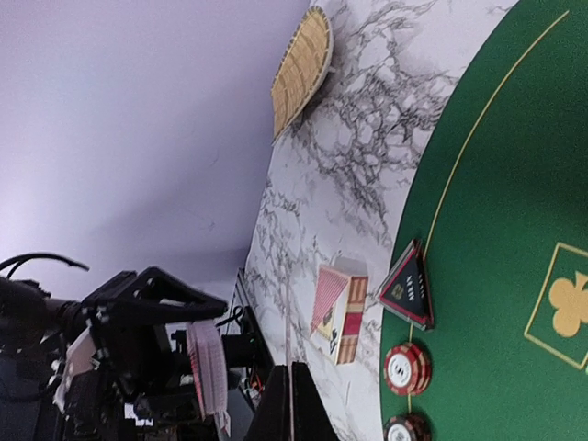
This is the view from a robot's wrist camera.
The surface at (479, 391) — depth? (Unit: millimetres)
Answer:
155 millimetres
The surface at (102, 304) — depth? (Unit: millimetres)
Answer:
184 millimetres
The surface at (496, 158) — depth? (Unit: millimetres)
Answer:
171 millimetres
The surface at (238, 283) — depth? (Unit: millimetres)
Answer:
721 millimetres
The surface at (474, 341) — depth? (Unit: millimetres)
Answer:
169 millimetres
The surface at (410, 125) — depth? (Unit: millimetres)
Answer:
255 millimetres
